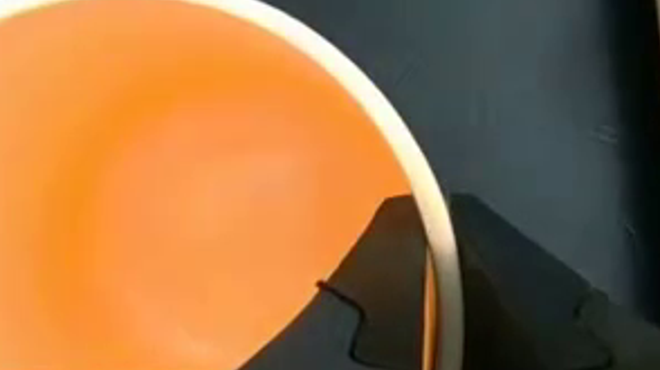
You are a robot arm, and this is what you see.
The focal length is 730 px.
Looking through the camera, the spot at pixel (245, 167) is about 15 cm away.
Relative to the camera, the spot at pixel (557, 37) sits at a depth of 24 cm.
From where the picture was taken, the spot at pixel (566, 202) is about 24 cm away.
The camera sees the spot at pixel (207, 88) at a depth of 14 cm.
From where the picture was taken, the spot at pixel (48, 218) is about 14 cm away.
